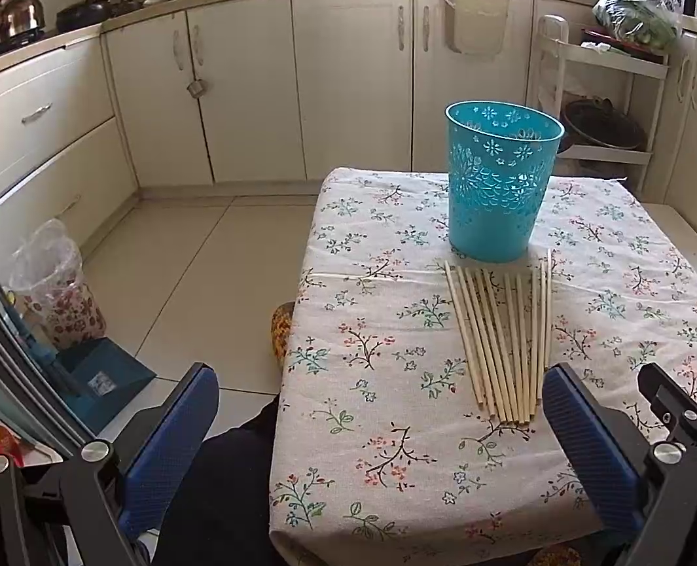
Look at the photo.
Prompt: Give me the depth of the surface at (474, 109).
Response: about 433 millimeters

Prompt: Which one is less deep in the scene, the surface at (492, 419) or the surface at (453, 51)?
Response: the surface at (492, 419)

Prompt: distance camera the surface at (296, 178)
Response: about 1406 millimeters

Prompt: Compare the depth of the surface at (163, 66) and the surface at (121, 479). Which is farther?
Response: the surface at (163, 66)

Prompt: Need depth of the surface at (301, 238) from the camera.
Response: about 1263 millimeters

